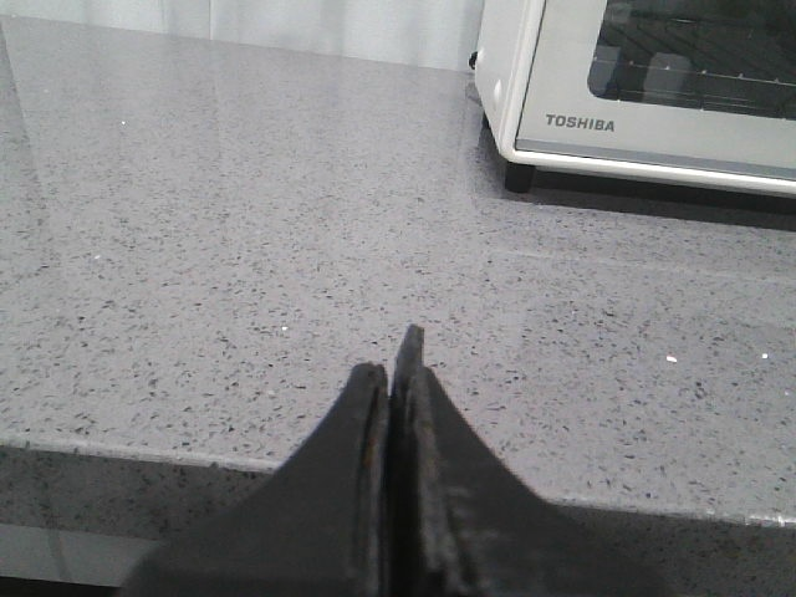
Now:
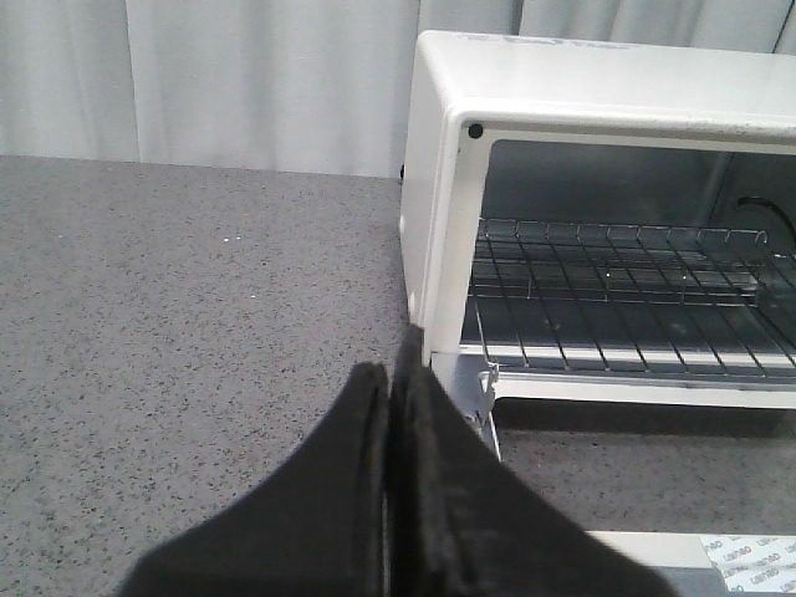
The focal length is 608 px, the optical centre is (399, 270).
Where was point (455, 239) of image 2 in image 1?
out of view
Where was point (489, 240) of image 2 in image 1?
hidden
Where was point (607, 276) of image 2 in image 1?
hidden
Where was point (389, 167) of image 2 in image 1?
[459, 58]
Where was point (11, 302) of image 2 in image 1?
[85, 102]
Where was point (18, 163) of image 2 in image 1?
[92, 30]
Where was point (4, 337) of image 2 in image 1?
[77, 120]
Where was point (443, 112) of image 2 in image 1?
out of view
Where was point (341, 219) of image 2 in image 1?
[409, 89]
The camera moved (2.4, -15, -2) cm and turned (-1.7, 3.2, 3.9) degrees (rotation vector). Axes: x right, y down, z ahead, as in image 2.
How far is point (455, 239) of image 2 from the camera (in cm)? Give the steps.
In image 1: out of view, so can't triangulate
Depth ≈ 34.3 cm
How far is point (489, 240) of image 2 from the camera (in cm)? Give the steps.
In image 1: hidden, so can't triangulate
Depth ≈ 53.9 cm
